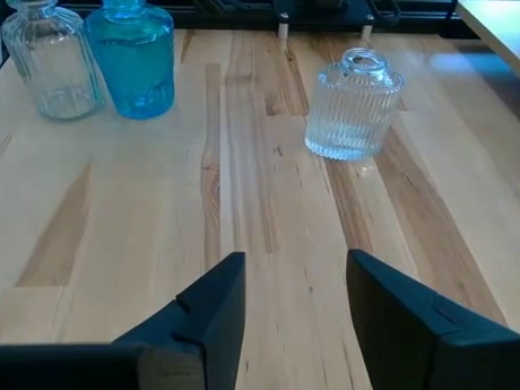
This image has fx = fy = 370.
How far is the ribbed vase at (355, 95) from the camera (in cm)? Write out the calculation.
Actual size ≈ 8.7 cm
Edge pixels: (338, 158), (369, 49)
Apparent size = √((369 - 338)² + (158 - 49)²) = 113 px
Distance from the camera = focal length × actual size / apparent size = 370 × 8.7 / 113 = 28.5 cm
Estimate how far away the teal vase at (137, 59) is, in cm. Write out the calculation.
Actual size ≈ 6.2 cm
Edge pixels: (96, 59), (173, 59)
Apparent size = 173 - 96 = 77 px
Distance from the camera = focal length × actual size / apparent size = 370 × 6.2 / 77 = 29.8 cm
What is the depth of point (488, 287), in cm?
24.0
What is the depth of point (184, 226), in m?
0.260
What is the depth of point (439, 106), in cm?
37.6
